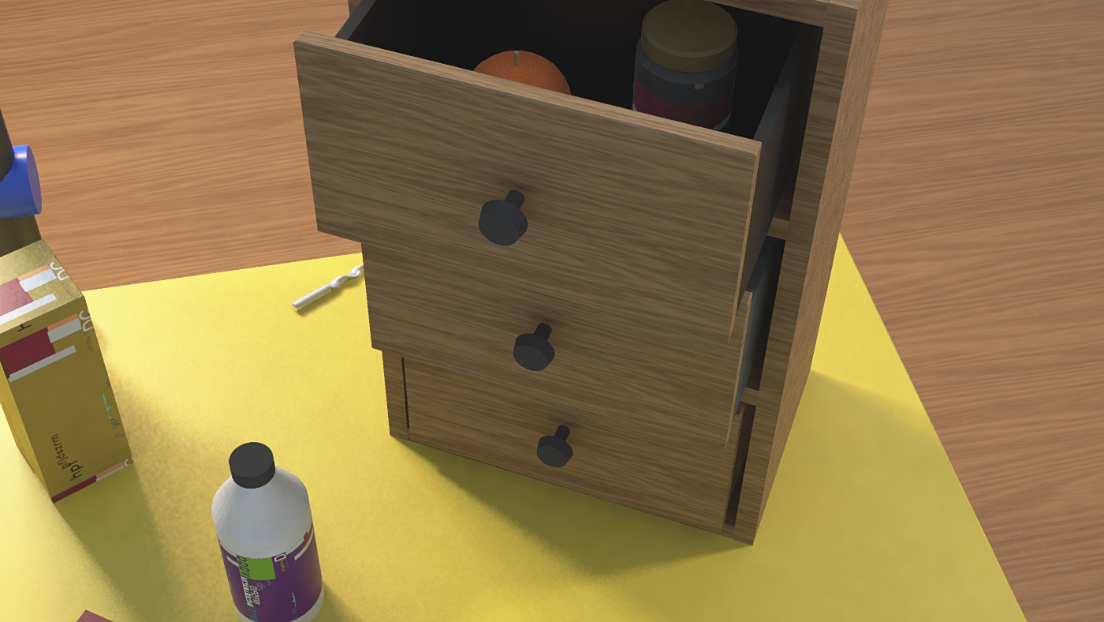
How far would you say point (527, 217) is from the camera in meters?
0.888

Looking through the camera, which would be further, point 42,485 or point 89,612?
point 42,485

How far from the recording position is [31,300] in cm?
112.3

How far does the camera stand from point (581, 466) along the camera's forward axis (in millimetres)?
1214

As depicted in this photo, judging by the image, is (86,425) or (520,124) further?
(86,425)

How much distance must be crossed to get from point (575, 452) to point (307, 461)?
22.9 centimetres

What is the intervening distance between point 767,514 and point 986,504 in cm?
93.5

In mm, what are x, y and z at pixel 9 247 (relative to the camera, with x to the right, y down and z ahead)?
(-439, -51, 1266)

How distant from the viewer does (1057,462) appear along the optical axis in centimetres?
213.5

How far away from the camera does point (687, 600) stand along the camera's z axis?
119.4 cm

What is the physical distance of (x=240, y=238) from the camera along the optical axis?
240.0 cm

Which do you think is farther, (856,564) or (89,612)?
(856,564)

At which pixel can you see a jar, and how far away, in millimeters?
(687, 64), 930 millimeters

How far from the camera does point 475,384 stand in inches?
46.75

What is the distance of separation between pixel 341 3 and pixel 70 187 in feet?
2.033

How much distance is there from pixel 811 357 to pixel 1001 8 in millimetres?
1719

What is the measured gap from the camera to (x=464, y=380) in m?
1.189

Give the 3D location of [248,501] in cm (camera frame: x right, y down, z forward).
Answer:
(-20.7, 13.0, 107.1)
